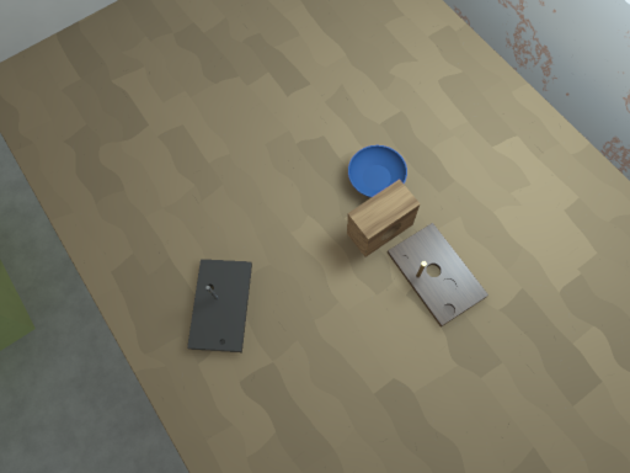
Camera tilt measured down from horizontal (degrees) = 69
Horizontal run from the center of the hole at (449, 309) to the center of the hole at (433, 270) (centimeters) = 7.2
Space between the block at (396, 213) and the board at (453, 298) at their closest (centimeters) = 1.4
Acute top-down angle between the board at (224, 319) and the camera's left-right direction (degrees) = 86
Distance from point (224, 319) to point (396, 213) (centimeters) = 33.7
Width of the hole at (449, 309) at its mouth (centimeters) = 2.1
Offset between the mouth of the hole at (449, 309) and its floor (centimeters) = 0.7
